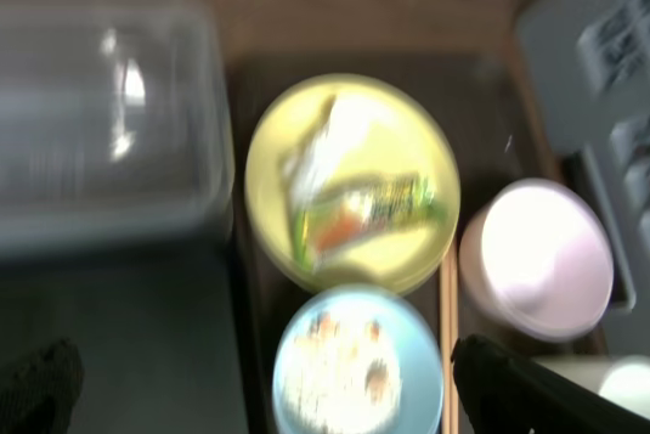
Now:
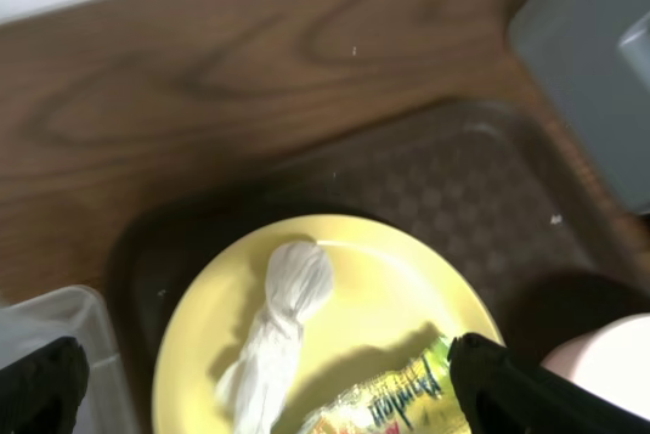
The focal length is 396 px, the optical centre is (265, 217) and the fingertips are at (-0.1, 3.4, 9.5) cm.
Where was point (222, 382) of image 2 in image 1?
[288, 166]
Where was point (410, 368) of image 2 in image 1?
[400, 190]
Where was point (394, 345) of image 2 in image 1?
[393, 179]
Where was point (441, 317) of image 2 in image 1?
[425, 172]
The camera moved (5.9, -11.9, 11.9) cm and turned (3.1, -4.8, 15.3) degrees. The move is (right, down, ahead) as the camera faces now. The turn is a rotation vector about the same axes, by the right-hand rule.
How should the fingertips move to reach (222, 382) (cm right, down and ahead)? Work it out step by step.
In image 1: (288, 166)
Lens distortion: small
Corrected for the turn = (288, 166) rotated by (-3.1, 4.8, -15.3) degrees = (309, 178)
Disparity in y = 178 - 382 = -204 px
Pixels from centre = 178 - 217 = -39 px
Depth = (focal length * move down - pixels from centre * move ahead) / disparity = (396 * (-11.9) - (-39) * 11.9) / (-204) = (-4712.4 - (-464.1)) / (-204) = -4248.3 / (-204) = 20.8 cm
Right of the camera = (x - centre x) * depth / focal length = (222 - 265) * 20.8 / 396 = -2.3 cm
Down from the camera = (y - centre y) * depth / focal length = (382 - 217) * 20.8 / 396 = 8.7 cm
Offset = (right, down, depth) - fingertips = (-2.3, 8.7, 20.8) - (-0.1, 3.4, 9.5) = (-2.2, 5.3, 11.3) cm
Would closing now pinch that exact spot? no
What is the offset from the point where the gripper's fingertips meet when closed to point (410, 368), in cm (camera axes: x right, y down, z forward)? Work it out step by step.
In image 1: (400, 190)
Lens distortion: small
Corrected for the turn = (400, 190) rotated by (-3.1, 4.8, -15.3) degrees = (428, 171)
Disparity in y = 171 - 368 = -197 px
Pixels from centre = 171 - 217 = -46 px
Depth = (focal length * move down - pixels from centre * move ahead) / disparity = (396 * (-11.9) - (-46) * 11.9) / (-197) = (-4712.4 - (-547.4)) / (-197) = -4165 / (-197) = 21.1 cm
Right of the camera = (x - centre x) * depth / focal length = (410 - 265) * 21.1 / 396 = 7.7 cm
Down from the camera = (y - centre y) * depth / focal length = (368 - 217) * 21.1 / 396 = 8.0 cm
Offset = (right, down, depth) - fingertips = (7.7, 8.0, 21.1) - (-0.1, 3.4, 9.5) = (7.8, 4.6, 11.6) cm
Would closing now pinch that exact spot? no
